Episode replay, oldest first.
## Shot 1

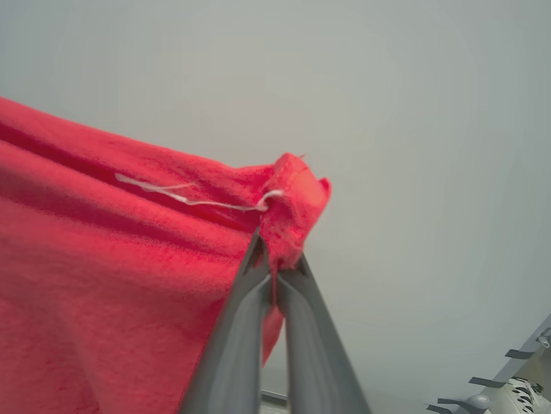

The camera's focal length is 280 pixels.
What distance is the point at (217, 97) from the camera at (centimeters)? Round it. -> 35 centimeters
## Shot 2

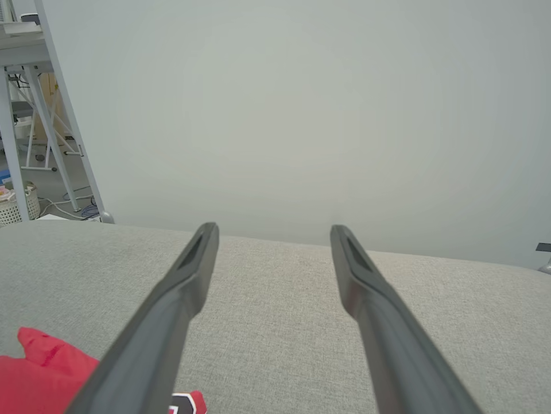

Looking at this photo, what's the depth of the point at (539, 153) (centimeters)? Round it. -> 52 centimeters
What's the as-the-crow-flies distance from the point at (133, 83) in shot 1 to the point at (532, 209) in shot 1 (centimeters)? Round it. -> 54 centimeters
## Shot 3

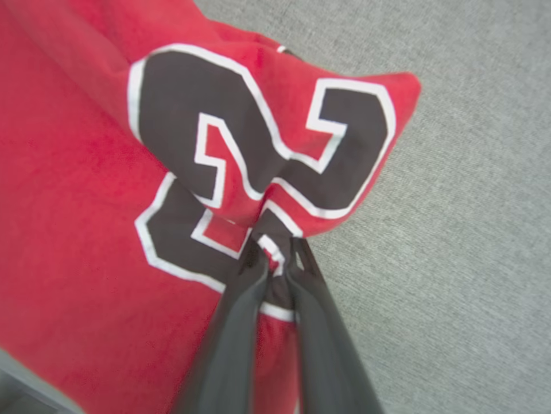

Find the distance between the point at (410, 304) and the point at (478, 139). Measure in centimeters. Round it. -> 9 centimeters
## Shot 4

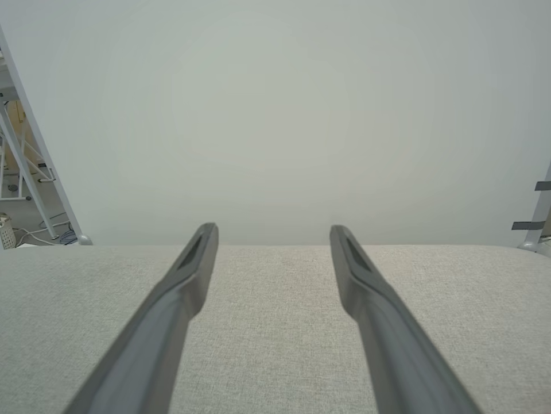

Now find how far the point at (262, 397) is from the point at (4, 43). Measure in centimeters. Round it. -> 91 centimeters
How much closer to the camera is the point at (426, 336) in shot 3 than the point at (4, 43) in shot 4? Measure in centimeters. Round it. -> 46 centimeters
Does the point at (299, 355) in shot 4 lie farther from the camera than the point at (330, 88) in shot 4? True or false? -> false
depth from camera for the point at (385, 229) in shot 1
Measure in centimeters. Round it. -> 41 centimeters
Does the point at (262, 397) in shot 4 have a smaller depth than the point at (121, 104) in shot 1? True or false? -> true
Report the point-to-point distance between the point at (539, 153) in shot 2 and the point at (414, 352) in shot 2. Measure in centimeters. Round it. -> 67 centimeters
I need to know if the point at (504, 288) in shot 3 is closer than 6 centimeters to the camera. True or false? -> false
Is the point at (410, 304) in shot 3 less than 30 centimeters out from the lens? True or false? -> true
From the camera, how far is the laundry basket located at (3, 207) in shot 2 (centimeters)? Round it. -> 123 centimeters
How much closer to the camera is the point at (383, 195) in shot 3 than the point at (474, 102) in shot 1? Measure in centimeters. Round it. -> 18 centimeters
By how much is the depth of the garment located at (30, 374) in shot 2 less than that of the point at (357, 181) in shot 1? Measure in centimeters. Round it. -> 15 centimeters
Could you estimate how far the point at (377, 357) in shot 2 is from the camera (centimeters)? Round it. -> 7 centimeters
